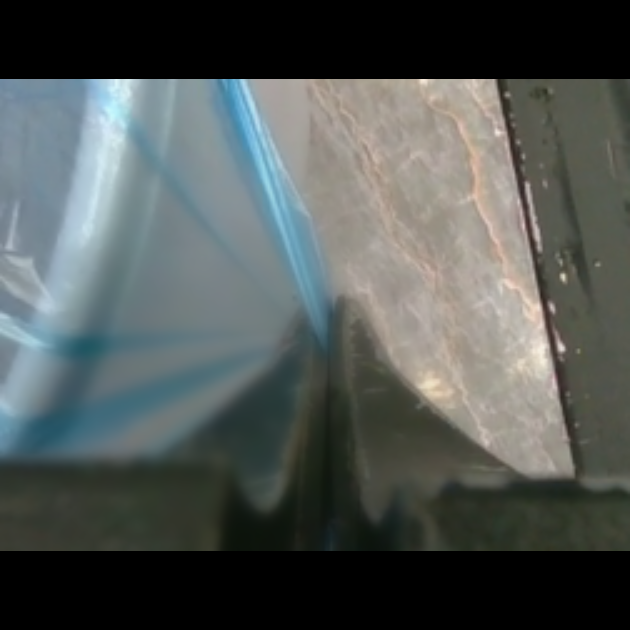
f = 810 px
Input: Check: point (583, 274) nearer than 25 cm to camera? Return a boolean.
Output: False
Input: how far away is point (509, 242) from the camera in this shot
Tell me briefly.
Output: Estimated at 35.7 cm.
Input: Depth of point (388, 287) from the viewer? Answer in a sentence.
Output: The depth is 36.9 cm.
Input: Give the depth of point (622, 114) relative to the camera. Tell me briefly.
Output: About 33.9 cm from the camera.
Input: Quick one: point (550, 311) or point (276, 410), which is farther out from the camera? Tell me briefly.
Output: point (550, 311)
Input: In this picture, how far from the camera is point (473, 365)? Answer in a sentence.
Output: Its depth is about 36.8 cm.
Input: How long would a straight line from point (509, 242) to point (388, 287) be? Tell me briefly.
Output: About 5.8 cm apart.
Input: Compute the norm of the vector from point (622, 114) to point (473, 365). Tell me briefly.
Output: roughly 12.9 cm
